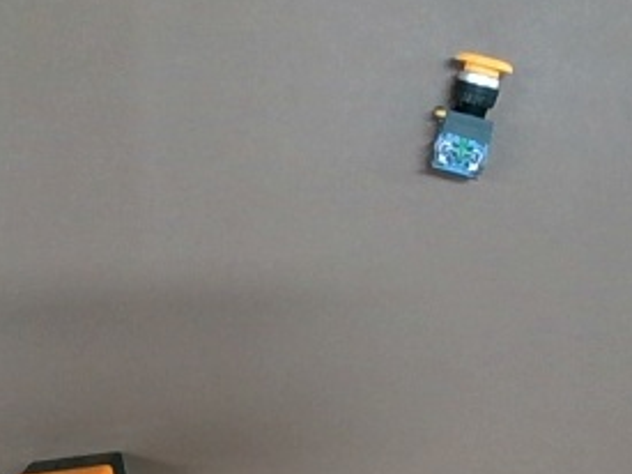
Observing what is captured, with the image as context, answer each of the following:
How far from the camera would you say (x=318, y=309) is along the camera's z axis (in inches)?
24.95

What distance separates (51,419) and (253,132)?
0.26 meters

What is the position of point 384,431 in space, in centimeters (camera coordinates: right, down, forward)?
(5.1, 14.2, 64.1)

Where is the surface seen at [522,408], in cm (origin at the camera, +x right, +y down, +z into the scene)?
(15.1, 12.5, 63.7)

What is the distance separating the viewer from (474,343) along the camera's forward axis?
24.95 inches

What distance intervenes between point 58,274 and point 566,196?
36.1cm

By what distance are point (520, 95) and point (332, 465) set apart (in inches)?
11.54

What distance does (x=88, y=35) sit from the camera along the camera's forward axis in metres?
0.62

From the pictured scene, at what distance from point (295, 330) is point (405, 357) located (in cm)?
8.2

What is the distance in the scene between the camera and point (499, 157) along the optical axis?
62.2cm

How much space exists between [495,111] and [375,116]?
8.1cm

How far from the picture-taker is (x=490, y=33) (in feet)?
2.02

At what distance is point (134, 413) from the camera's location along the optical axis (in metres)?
0.64

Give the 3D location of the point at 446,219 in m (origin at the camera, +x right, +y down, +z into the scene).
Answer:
(0.091, -0.011, 0.627)

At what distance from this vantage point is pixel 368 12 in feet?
2.02

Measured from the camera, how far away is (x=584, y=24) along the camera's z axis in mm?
614

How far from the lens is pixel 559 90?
61.8cm

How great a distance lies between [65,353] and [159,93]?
0.20m
